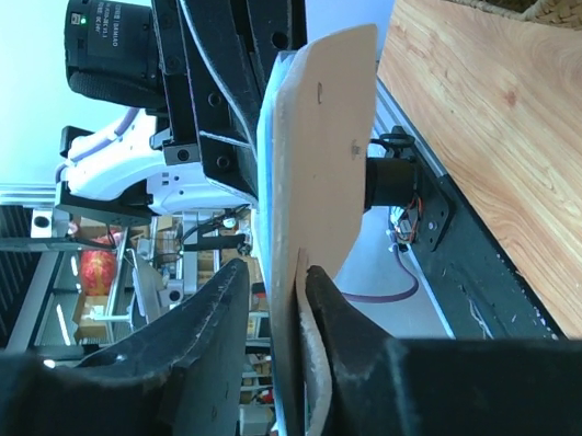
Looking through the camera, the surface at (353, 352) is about 3.1in away.
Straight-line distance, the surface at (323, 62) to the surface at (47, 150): 32.8in.
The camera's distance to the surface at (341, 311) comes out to 4.0in.
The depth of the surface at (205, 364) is 3.3in.
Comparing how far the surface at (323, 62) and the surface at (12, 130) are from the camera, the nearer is the surface at (323, 62).
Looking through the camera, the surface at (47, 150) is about 33.4in away.
